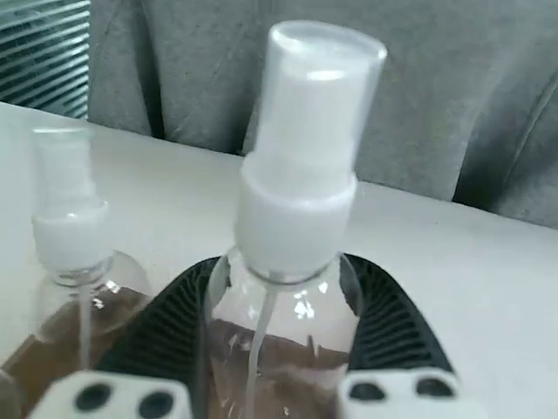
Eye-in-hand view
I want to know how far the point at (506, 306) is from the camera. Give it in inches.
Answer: 11.9 in.
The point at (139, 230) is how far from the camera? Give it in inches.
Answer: 12.6 in.
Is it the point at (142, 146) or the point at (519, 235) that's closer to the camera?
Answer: The point at (519, 235).
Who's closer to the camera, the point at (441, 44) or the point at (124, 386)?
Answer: The point at (124, 386).
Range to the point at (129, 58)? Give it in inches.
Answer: 14.6 in.
